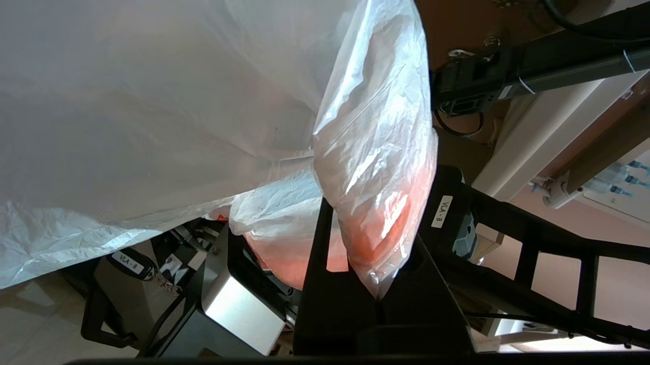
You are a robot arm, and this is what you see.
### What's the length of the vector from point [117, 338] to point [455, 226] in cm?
Approximately 61.0 cm

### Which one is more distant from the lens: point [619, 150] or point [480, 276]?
Point [619, 150]

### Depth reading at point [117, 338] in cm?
Approximately 57.9 cm

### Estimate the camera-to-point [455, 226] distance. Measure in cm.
Approximately 30.5 cm

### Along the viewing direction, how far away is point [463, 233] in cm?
Approximately 30.7 cm

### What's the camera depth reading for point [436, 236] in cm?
Approximately 30.4 cm

